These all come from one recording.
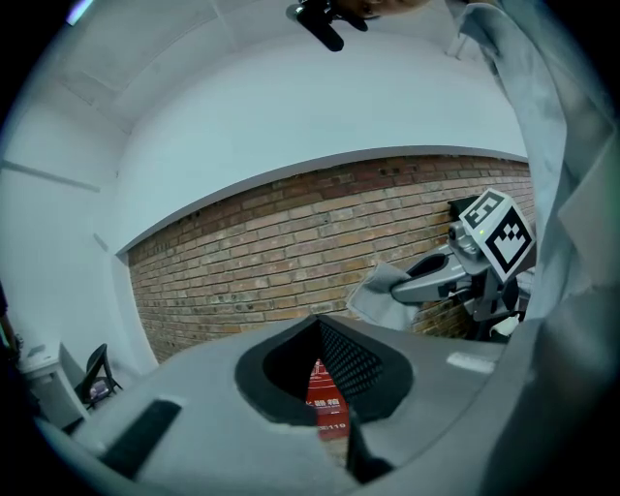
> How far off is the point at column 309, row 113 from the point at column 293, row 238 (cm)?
60.4
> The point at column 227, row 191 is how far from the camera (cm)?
62.0
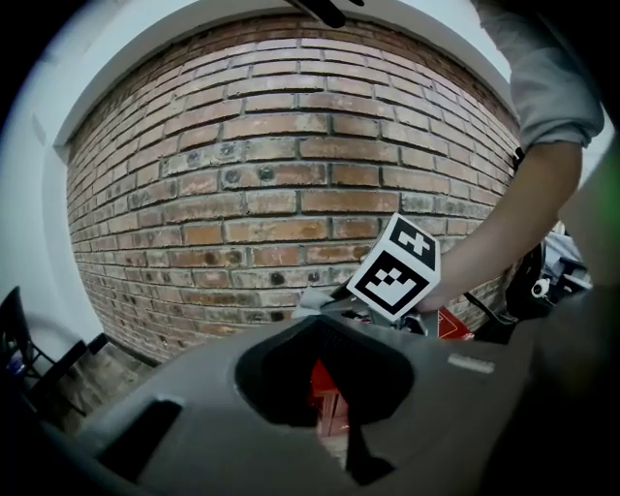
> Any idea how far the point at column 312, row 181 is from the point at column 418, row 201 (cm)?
27.6
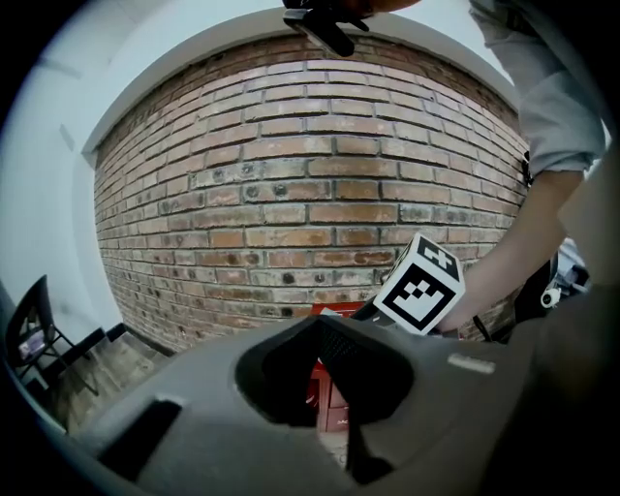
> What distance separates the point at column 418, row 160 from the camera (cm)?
32.0
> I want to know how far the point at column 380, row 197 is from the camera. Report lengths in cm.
34.8
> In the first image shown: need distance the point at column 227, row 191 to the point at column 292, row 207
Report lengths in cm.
32.9
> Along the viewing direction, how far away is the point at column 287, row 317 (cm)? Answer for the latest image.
43.3
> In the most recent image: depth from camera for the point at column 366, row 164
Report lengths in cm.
33.2
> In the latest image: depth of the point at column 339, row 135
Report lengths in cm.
31.8
